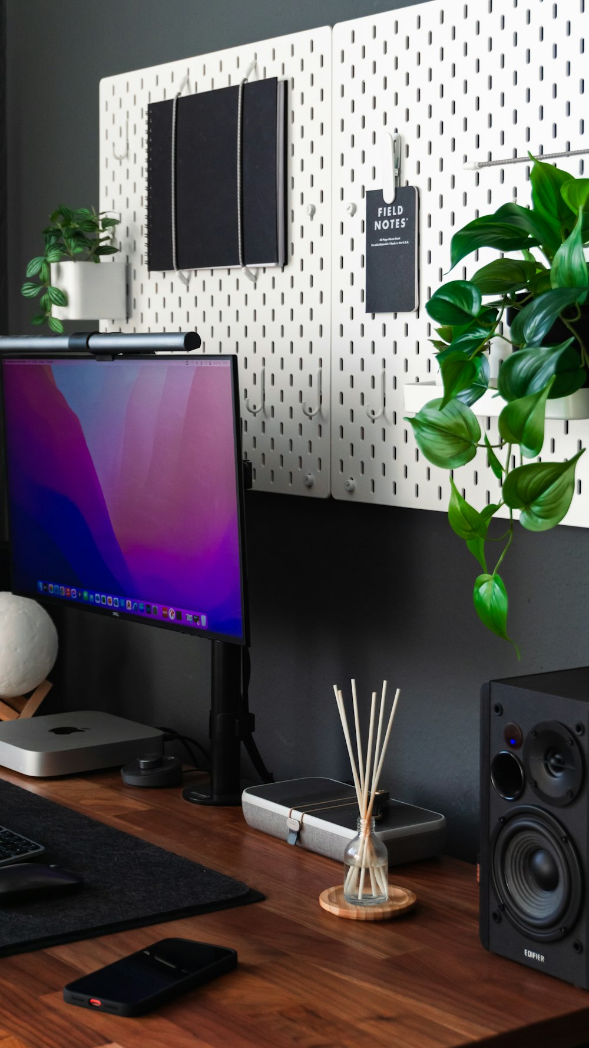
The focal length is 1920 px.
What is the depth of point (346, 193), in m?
2.040
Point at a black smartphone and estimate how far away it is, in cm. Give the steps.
Location: (151, 976)
Opposite edges: (65, 1000), (235, 952)
Span in the image = √((235 − 65)² + (1000 − 952)²) = 177 px
Real span ≈ 14.7 cm
Depth = focal length × real span / span in the image = 1920 × 14.7 / 177 = 159.5 cm
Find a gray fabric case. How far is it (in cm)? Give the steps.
Location: (337, 820)
Opposite edges: (241, 801), (444, 839)
Span in the image = √((444 − 241)² + (839 − 801)²) = 207 px
Real span ≈ 20.4 cm
Depth = focal length × real span / span in the image = 1920 × 20.4 / 207 = 189.2 cm
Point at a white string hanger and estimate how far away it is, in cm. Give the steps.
Location: (239, 172)
Opposite edges: (247, 279), (254, 59)
Span in the image = √((254 − 247)² + (279 − 59)²) = 220 px
Real span ≈ 24.9 cm
Depth = focal length × real span / span in the image = 1920 × 24.9 / 220 = 217.3 cm
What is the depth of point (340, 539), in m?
2.106
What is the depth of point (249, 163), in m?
2.152
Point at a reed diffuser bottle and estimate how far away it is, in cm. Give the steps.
Location: (367, 840)
Opposite edges: (354, 680), (365, 905)
Span in the image = √((365 − 354)² + (905 − 680)²) = 225 px
Real span ≈ 20.6 cm
Depth = focal length × real span / span in the image = 1920 × 20.6 / 225 = 175.8 cm
